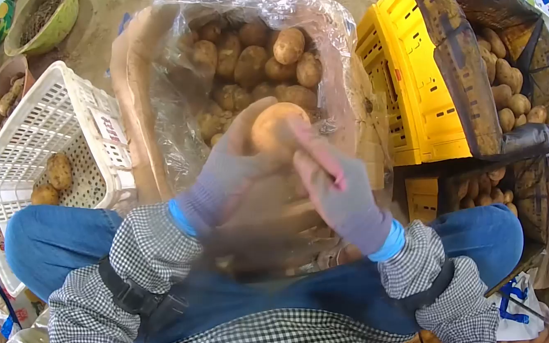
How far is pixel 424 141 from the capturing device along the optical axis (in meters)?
0.460

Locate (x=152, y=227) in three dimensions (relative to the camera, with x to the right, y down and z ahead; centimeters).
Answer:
(-12.5, 5.6, 23.5)

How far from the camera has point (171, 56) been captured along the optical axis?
453 millimetres

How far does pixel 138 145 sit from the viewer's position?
464mm

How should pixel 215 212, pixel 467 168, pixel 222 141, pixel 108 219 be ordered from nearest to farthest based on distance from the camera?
pixel 215 212, pixel 222 141, pixel 108 219, pixel 467 168

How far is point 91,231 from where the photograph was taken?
269 millimetres

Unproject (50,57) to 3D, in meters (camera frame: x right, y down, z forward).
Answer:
(-0.902, -0.479, 0.645)

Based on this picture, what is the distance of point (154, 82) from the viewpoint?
1.483 ft

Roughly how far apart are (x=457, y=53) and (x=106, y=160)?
0.626 m

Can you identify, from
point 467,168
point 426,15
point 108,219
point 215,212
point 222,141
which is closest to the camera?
point 215,212

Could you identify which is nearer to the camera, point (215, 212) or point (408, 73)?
point (215, 212)

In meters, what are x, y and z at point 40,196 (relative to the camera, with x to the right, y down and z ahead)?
(-0.733, 0.070, 0.536)

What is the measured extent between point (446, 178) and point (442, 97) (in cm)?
21.6

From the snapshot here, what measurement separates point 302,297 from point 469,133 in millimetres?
387

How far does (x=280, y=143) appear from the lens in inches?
10.08

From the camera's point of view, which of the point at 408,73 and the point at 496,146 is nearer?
the point at 496,146

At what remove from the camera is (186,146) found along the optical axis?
501 mm

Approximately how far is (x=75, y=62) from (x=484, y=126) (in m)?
1.166

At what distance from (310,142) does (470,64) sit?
0.307m

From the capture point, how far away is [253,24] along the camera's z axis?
548 millimetres

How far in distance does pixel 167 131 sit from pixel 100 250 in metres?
0.261

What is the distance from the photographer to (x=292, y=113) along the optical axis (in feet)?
0.847

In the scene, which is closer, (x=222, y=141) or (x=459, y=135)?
(x=222, y=141)
